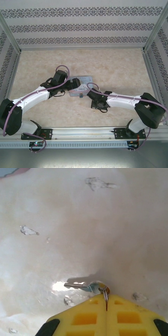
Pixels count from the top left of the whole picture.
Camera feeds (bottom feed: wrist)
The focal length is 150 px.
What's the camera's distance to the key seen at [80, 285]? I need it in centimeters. Roughly 9.8 centimeters
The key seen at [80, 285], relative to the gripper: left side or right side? Left
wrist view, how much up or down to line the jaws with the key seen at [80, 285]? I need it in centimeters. 0.6 centimeters up
